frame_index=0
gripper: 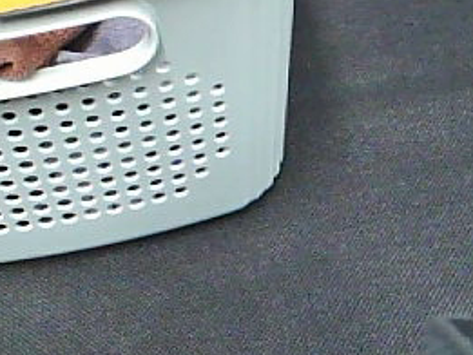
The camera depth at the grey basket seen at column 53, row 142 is 14.0 inches.
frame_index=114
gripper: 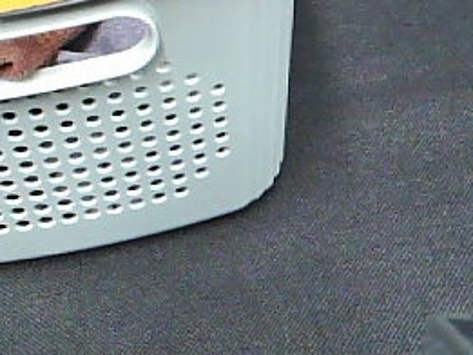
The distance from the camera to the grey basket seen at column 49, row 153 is 14.2 inches.
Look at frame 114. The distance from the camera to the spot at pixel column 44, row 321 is 15.9 inches.
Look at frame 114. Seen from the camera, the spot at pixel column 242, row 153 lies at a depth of 15.7 inches.
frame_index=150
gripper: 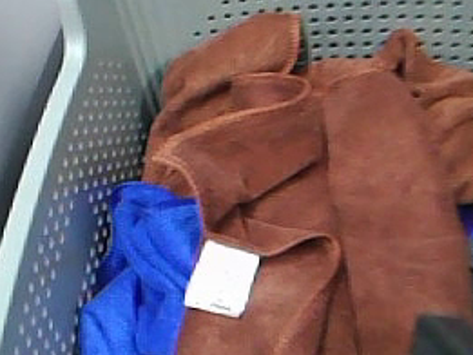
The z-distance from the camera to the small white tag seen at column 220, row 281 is 16.0 inches.
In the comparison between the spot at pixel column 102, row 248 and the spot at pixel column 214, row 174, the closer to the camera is the spot at pixel column 214, row 174.
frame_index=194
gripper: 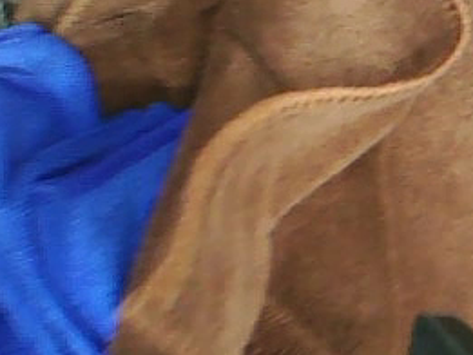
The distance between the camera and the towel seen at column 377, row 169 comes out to 10.1 inches.
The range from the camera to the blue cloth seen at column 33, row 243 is 8.5 inches.
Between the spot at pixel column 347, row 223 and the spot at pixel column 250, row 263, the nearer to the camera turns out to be the spot at pixel column 250, row 263.
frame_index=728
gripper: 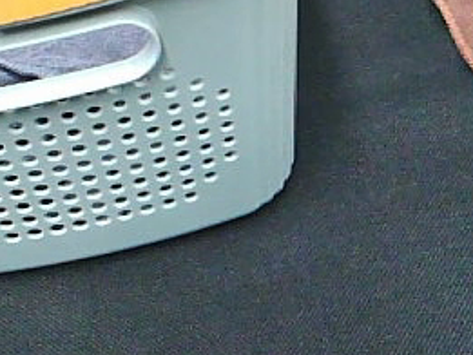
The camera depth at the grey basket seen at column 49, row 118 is 13.5 inches.
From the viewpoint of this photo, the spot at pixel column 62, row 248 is 16.2 inches away.
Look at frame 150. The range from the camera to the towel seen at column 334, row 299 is 15.9 inches.
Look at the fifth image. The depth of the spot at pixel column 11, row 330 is 16.0 inches.
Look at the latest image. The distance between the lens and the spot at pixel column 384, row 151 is 18.0 inches.
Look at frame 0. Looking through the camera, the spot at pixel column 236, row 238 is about 16.9 inches away.
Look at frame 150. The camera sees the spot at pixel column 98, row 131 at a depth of 18.9 inches.
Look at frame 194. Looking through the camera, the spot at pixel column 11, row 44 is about 9.3 inches away.
